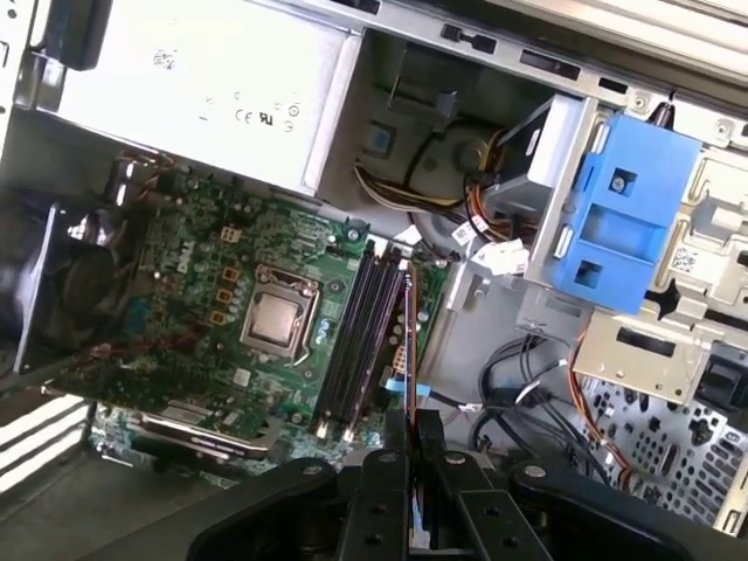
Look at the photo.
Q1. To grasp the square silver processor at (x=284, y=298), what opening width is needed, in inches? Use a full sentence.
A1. The square silver processor at (x=284, y=298) has a width of 2.0 inches.

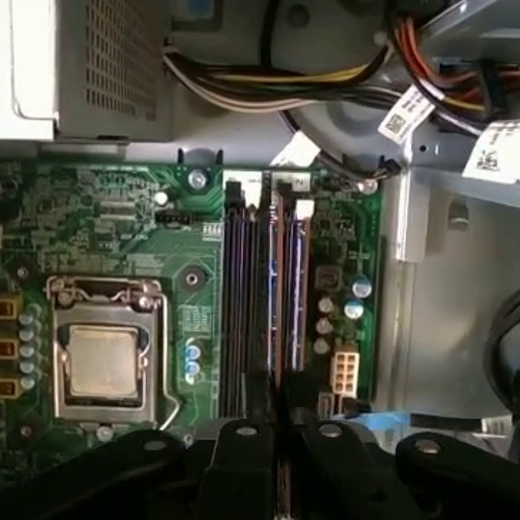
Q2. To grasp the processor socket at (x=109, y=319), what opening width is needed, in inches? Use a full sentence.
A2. The processor socket at (x=109, y=319) has a width of 1.9 inches.

